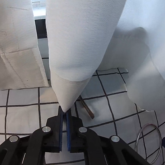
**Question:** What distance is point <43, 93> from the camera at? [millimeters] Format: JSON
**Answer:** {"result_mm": 150}

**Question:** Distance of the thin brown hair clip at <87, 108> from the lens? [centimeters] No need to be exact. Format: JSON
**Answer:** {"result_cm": 15}

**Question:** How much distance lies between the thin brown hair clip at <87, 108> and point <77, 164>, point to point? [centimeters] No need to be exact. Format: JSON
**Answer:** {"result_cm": 8}

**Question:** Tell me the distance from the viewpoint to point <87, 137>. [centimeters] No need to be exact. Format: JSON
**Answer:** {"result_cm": 7}

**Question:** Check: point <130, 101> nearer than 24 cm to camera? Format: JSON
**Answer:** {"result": true}

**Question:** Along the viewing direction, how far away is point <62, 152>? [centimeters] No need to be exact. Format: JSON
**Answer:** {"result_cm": 11}

